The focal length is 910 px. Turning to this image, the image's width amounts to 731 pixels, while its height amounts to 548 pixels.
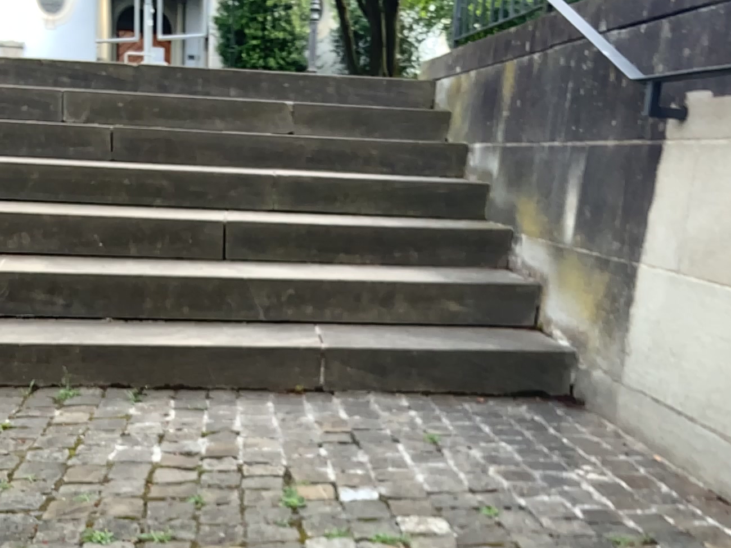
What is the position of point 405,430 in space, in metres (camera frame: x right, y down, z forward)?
(0.11, 0.41, 2.39)

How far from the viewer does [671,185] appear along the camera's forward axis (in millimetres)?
2275

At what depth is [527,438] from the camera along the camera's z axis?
2.40m

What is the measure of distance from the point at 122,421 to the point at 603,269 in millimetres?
1386

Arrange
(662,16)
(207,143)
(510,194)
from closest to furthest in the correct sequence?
1. (662,16)
2. (510,194)
3. (207,143)

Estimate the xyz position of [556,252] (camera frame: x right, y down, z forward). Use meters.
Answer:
(0.61, -0.07, 2.93)

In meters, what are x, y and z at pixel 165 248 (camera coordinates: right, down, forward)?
(-0.68, -0.09, 3.05)

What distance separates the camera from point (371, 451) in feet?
7.21

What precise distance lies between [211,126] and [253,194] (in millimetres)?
723

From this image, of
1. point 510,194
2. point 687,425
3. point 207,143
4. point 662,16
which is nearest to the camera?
point 687,425

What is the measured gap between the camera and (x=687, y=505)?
1.95 meters

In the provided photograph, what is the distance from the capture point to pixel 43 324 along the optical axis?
2577 mm

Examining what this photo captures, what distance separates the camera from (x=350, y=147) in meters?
4.02

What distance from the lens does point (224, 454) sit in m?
2.09

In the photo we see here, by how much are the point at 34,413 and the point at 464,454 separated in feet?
3.64

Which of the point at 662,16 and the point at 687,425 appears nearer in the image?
the point at 687,425

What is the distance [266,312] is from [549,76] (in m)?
1.27

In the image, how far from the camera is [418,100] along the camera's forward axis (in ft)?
14.9

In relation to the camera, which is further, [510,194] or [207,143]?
[207,143]

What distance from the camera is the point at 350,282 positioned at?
296cm

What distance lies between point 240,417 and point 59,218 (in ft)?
3.96

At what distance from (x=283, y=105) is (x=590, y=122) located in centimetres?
195
